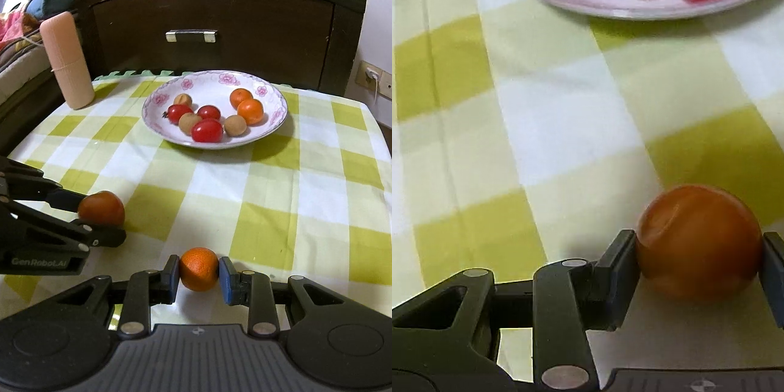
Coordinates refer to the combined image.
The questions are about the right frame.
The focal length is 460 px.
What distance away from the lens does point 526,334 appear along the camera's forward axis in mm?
176

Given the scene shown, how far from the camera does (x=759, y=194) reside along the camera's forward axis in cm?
18.5

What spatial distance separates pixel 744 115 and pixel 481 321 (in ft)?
0.521

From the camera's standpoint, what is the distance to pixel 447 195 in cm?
20.4

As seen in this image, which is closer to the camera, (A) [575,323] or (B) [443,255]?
(A) [575,323]

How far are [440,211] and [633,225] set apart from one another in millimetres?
87

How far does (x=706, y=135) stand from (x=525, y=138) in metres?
0.083

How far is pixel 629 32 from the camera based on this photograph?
22.6 cm

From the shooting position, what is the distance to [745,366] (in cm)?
15.9

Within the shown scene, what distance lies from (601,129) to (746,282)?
10.2cm

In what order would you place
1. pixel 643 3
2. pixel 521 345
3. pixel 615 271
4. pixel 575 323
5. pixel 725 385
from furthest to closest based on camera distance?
pixel 643 3
pixel 521 345
pixel 615 271
pixel 575 323
pixel 725 385

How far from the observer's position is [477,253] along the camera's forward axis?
0.627 feet

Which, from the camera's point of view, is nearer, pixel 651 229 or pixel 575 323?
pixel 575 323

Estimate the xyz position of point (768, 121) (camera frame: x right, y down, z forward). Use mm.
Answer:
(83, -34, 196)

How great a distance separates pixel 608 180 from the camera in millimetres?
197

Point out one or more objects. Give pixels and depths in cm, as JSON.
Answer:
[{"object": "tomato", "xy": [699, 241], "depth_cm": 12.8}]

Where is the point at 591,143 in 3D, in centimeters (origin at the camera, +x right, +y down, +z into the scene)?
(0.2, -2.3, 20.5)

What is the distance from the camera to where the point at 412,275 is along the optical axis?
7.50 inches
